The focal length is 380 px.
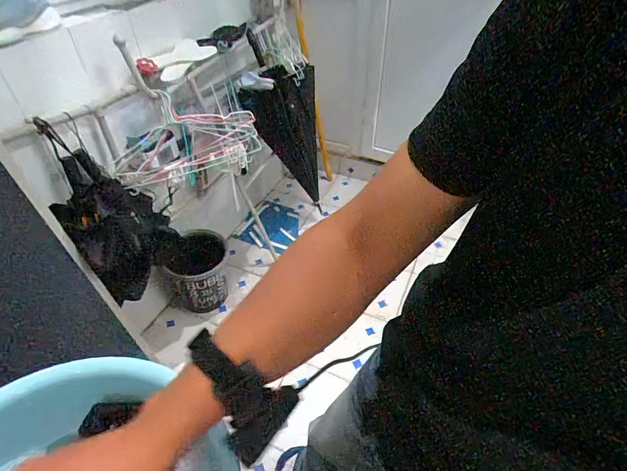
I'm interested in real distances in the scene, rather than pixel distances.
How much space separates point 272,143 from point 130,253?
83.8cm

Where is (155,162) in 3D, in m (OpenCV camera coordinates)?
(-0.488, -0.224, 1.168)

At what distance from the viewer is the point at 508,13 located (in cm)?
24.9

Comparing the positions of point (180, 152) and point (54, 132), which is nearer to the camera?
point (54, 132)

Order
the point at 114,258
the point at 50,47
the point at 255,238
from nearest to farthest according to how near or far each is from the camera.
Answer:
1. the point at 50,47
2. the point at 114,258
3. the point at 255,238

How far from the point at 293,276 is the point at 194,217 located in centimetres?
135.0

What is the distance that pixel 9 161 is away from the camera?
0.85 metres

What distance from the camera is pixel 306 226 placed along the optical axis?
2.01 metres

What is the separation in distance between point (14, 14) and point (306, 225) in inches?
54.48

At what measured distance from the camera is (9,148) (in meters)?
0.83

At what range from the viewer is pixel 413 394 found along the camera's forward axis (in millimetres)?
435

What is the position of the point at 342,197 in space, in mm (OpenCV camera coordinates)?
(165, -215, 2143)

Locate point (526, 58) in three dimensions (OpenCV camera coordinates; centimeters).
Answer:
(15.5, -12.9, 27.5)

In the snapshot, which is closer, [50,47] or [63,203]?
[50,47]

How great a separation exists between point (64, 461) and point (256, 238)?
1636 millimetres

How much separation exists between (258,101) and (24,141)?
819 mm

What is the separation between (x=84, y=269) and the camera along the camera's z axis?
1.04 m

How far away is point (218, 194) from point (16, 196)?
85.2 centimetres

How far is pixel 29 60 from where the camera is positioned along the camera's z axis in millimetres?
877

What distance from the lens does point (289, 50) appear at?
65.82 inches

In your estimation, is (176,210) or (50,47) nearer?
(50,47)

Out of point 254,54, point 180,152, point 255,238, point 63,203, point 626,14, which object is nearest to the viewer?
point 626,14

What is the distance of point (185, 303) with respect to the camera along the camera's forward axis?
4.737ft
